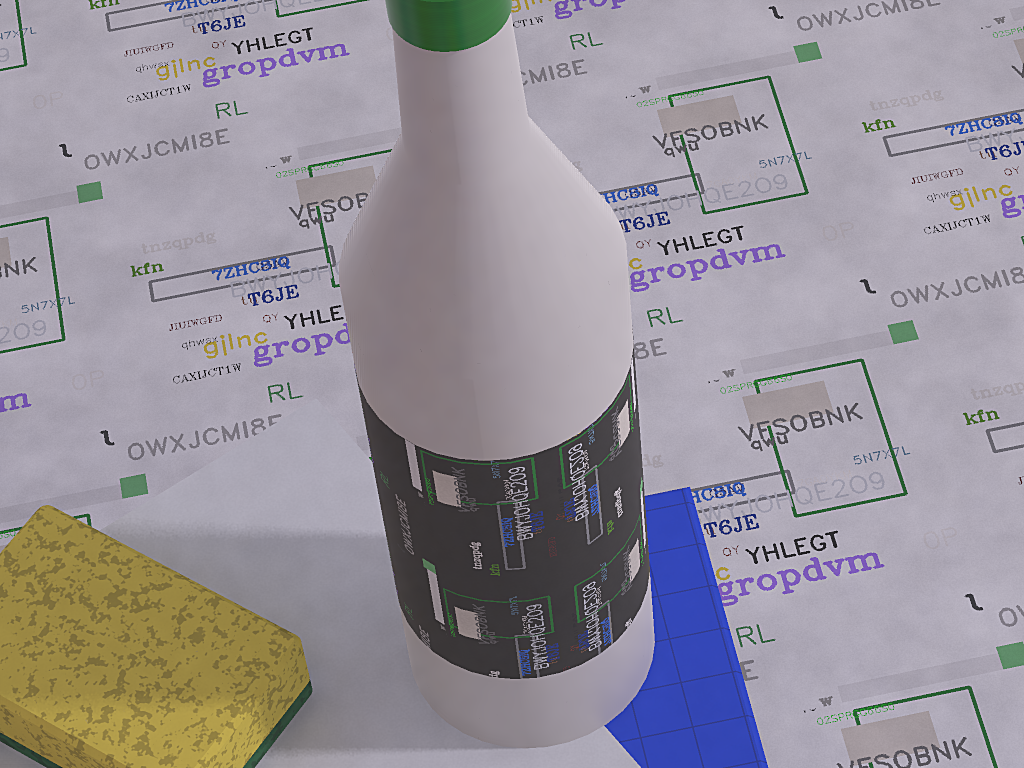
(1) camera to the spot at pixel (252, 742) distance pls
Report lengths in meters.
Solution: Roughly 0.97 meters.
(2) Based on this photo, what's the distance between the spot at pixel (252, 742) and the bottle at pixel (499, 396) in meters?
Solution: Somewhere around 0.19 meters.
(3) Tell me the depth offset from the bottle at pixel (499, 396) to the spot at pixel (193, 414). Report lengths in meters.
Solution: It's 1.04 meters deeper.
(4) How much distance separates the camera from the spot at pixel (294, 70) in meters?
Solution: Its depth is about 2.03 meters.
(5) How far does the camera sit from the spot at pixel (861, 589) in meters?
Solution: I'd estimate 1.77 meters.
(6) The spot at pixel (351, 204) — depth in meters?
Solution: It's about 1.96 meters away.
